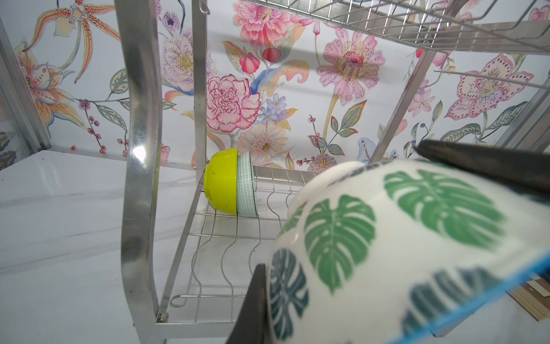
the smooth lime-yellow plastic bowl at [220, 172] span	9 centimetres
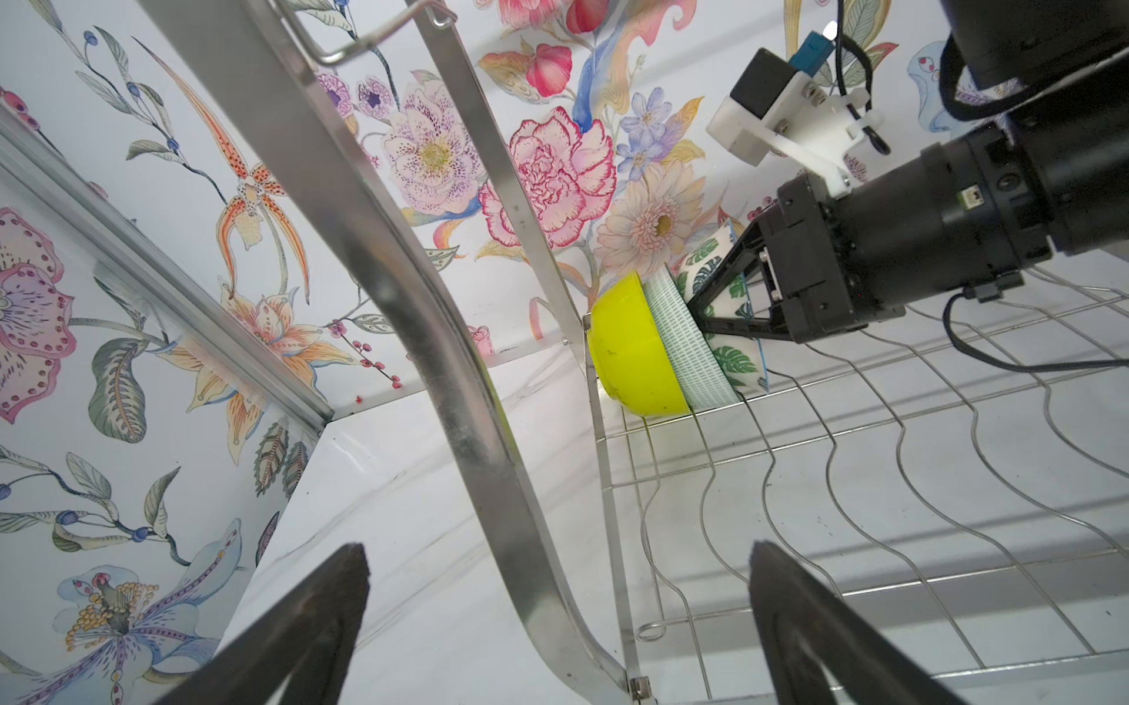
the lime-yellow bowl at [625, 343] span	9 centimetres
